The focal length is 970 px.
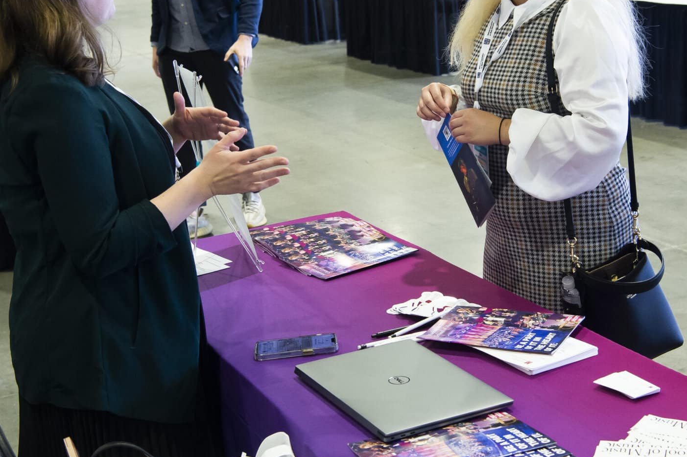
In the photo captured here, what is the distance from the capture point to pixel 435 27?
8000mm

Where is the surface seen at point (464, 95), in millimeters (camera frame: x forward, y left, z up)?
(2068, -262, 288)

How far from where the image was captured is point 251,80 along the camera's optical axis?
8.50 m

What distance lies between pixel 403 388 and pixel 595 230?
25.4 inches

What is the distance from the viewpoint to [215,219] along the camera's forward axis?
497 centimetres

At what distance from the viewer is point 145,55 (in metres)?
9.92

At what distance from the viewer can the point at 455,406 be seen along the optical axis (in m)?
1.41

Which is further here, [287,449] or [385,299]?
[385,299]

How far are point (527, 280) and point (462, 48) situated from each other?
0.55 metres

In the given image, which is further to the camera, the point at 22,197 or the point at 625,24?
the point at 625,24

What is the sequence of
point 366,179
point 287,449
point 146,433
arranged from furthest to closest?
point 366,179 > point 146,433 > point 287,449

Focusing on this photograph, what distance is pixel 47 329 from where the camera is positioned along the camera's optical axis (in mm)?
1548

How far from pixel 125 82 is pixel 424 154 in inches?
150

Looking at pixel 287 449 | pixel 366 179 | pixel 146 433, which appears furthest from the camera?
pixel 366 179

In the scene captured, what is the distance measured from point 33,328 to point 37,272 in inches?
3.5

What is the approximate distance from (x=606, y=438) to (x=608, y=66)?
2.37ft

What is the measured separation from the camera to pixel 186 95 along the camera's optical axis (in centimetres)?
219

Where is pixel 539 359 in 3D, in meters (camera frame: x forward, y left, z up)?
(1.56, -0.31, -0.21)

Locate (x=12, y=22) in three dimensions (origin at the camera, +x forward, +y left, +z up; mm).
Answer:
(1468, 498, 312)

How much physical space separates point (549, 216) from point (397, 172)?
349cm

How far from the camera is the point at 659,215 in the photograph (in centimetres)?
436

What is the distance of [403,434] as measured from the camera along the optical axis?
1.37 m

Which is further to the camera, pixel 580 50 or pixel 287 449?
pixel 580 50
